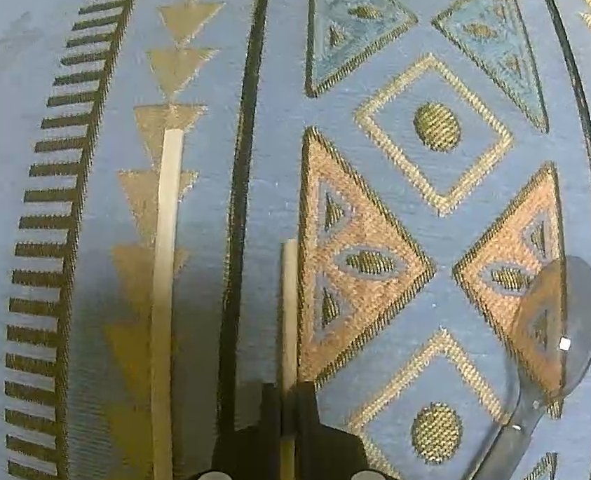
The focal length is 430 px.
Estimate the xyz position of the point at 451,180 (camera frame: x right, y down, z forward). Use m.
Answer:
(0.052, -0.021, 0.138)

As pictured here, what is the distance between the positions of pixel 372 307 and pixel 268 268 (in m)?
0.035

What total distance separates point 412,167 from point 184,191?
0.077m

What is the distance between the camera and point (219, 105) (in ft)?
0.494

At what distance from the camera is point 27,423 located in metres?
0.128

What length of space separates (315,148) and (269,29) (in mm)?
58

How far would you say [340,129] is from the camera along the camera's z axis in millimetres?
145

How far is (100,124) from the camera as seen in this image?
0.153 meters

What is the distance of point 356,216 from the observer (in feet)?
0.451

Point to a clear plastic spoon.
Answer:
(549, 345)

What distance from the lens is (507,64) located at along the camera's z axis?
149 mm

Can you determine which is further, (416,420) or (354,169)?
(354,169)

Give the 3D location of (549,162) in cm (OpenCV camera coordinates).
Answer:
(9.3, -3.1, 13.8)

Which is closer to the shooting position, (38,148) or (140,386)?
(140,386)

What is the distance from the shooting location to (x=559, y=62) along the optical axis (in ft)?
0.487

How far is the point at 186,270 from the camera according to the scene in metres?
0.137

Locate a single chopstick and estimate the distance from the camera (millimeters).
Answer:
(290, 296), 133 millimeters

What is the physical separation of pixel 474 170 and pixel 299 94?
0.218 feet
